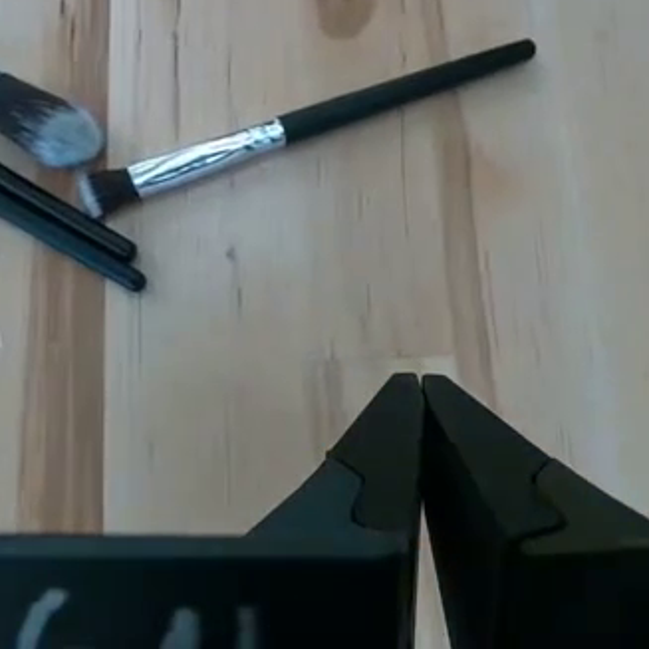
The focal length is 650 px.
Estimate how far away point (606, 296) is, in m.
0.18
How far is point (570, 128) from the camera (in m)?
0.20
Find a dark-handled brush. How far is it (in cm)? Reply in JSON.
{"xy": [112, 189], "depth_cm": 15.7}
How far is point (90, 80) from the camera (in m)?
0.17
